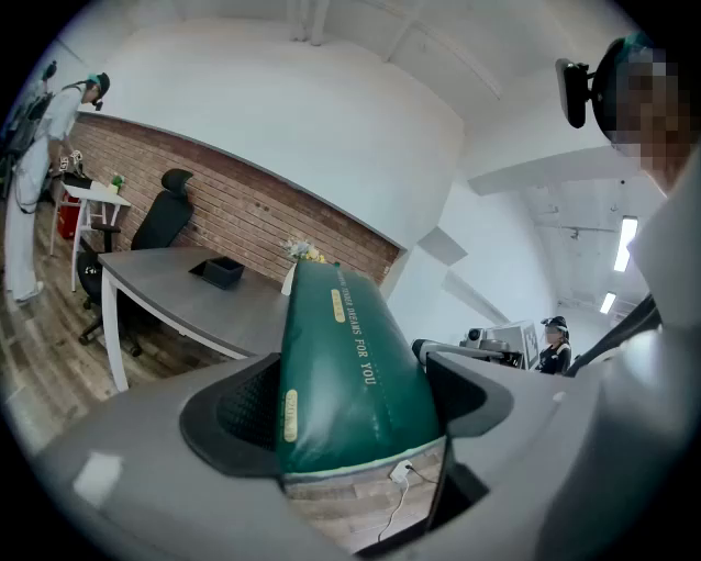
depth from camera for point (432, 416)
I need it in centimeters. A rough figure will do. Point (432, 416) sits about 6 cm away.
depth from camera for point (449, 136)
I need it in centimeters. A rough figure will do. Point (449, 136) sits about 111 cm away.
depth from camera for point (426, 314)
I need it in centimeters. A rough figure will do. Point (426, 314) sits about 130 cm away.
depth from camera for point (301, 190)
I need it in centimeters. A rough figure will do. Point (301, 190) sits about 107 cm away.
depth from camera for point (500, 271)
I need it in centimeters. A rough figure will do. Point (500, 271) sits about 149 cm away.
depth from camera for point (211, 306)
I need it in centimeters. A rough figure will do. Point (211, 306) sits about 48 cm away.
